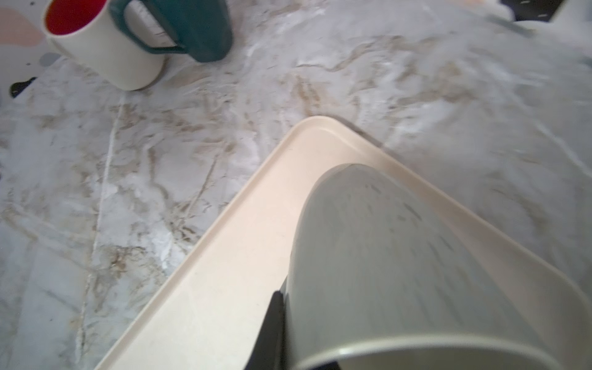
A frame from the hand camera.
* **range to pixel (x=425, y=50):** 229 millimeters.
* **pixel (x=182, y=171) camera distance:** 240 millimeters.
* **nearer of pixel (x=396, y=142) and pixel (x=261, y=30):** Pixel (x=396, y=142).
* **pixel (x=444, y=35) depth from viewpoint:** 230 millimeters.
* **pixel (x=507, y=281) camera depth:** 164 millimeters.
